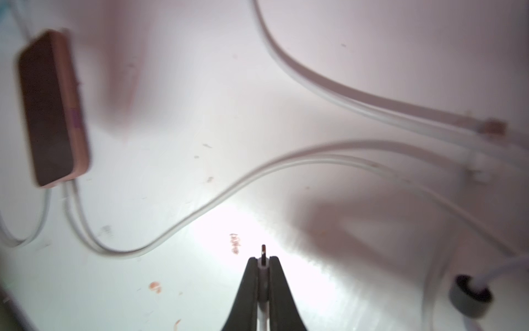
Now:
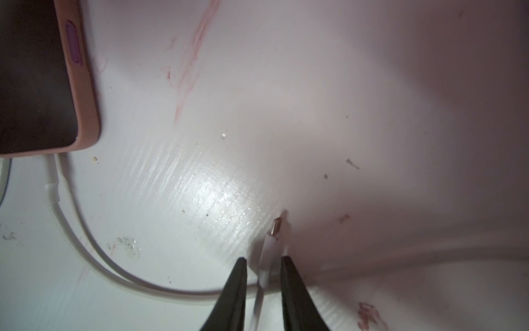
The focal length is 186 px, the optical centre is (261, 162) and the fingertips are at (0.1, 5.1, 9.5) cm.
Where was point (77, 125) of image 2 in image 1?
[76, 160]
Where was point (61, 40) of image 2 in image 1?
[65, 117]
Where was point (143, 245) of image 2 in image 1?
[116, 227]
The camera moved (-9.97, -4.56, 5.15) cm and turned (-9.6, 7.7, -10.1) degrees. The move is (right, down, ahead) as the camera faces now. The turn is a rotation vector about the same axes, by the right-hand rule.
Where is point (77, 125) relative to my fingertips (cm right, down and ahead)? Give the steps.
Match in image 1: (76, 160)
Lens distortion: small
Without the rotation = (76, 160) rotated by (9.6, -7.7, 10.1) degrees = (17, 84)
Shift in x = 17 − 77 = -60 px
Pixels from centre = 17 − 261 = -244 px
Depth = (focal length × move right − pixels from centre × move ahead) / shift = (186 × (-9.97) − (-244) × 5.15) / (-60) = (-1854.42 − (-1256.6)) / (-60) = -597.82 / (-60) = 10.0 cm
Right of the camera ≈ -9.9 cm
Down from the camera ≈ -1.8 cm
Offset = (right, down, depth) − fingertips = (-9.9, -1.8, 10.0) − (0.1, 5.1, 9.5) = (-10.0, -6.9, 0.5) cm
Is that point where the fingertips would close? no
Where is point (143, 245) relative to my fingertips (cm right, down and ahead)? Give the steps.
Match in image 1: (116, 227)
Lens distortion: small
Without the rotation = (116, 227) rotated by (9.6, -7.7, 10.1) degrees = (69, 169)
Shift in y = 169 − 245 = -76 px
Pixels from centre = 169 − 162 = 7 px
Depth = (focal length × move down − pixels from centre × move ahead) / shift = (186 × (-4.56) − 7 × 5.15) / (-76) = (-848.16 − 36.05) / (-76) = -884.21 / (-76) = 11.6 cm
Right of the camera ≈ -7.3 cm
Down from the camera ≈ 4.9 cm
Offset = (right, down, depth) − fingertips = (-7.3, 4.9, 11.6) − (0.1, 5.1, 9.5) = (-7.4, -0.2, 2.1) cm
Is that point where the fingertips would close? no
